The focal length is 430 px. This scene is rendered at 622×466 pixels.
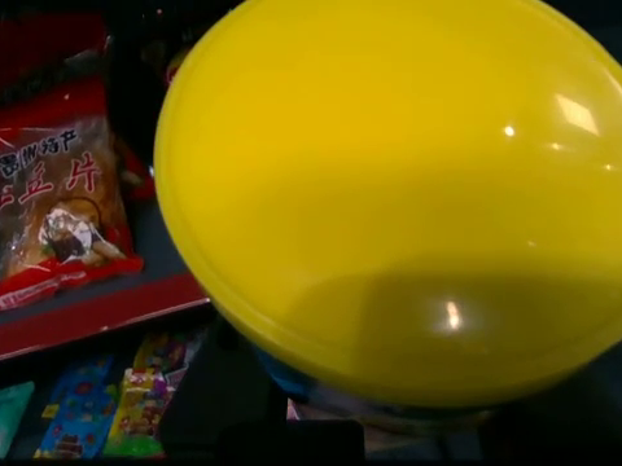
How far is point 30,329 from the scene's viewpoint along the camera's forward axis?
0.493 m

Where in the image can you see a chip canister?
(417, 194)

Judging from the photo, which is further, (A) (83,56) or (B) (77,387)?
(B) (77,387)

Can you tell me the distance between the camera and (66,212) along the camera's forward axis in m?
0.493

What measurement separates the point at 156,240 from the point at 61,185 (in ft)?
0.392

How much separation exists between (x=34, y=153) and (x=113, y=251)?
0.559 ft

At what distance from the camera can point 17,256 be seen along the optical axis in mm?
499

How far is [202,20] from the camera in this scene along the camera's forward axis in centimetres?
58.2

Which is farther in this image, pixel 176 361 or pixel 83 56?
pixel 176 361

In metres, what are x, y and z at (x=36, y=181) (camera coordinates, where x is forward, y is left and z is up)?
(0.510, 0.317, 0.059)

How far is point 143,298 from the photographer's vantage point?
47.5cm

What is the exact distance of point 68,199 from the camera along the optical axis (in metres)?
0.497

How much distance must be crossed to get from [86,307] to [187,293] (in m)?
0.116

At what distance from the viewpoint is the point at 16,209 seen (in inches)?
20.18

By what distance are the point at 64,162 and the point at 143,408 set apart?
0.501 metres

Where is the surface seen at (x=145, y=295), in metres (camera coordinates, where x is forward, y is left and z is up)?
(0.475, 0.181, -0.070)

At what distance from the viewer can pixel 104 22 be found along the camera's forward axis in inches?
23.03
